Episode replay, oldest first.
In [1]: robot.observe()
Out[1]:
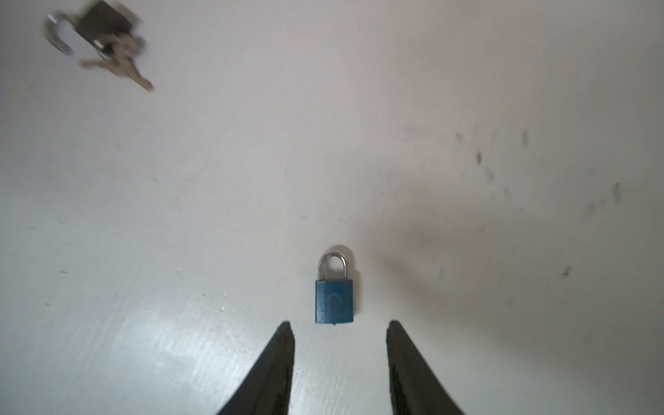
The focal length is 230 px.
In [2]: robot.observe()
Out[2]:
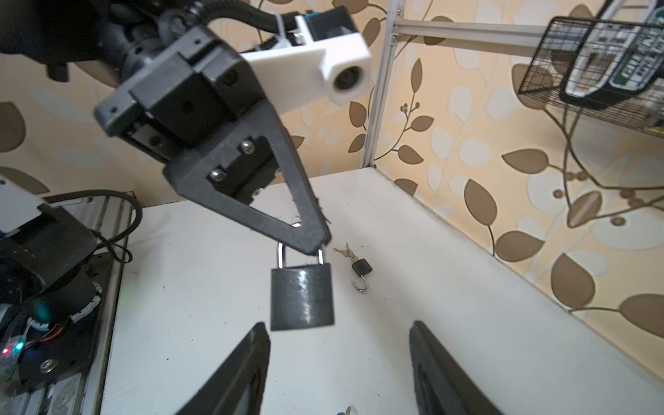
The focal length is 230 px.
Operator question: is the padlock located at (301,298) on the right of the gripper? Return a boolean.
false
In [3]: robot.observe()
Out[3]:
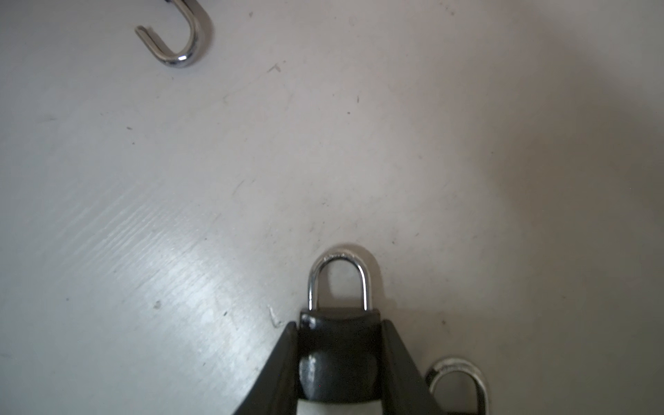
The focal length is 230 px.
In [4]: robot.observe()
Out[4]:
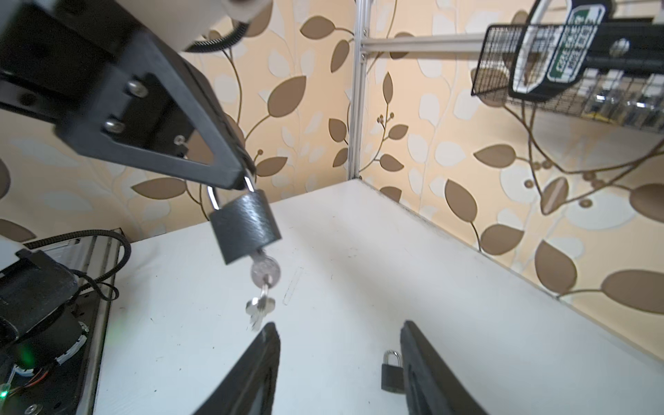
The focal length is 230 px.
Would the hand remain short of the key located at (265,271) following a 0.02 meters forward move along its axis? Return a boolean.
true
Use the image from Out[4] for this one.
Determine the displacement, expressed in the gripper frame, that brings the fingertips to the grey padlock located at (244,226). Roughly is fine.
In gripper coordinates, the offset from the fingertips to the grey padlock located at (244,226) is 0.05 meters left, 0.02 meters up and 0.04 meters forward.
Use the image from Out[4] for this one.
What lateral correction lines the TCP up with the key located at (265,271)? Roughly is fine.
For the fingers to line up with the key located at (265,271), the hand should shift 0.04 meters left.
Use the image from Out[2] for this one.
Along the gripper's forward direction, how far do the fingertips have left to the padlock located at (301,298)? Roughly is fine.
In the gripper's forward direction, the gap from the tips to the padlock located at (301,298) measures 0.02 meters.
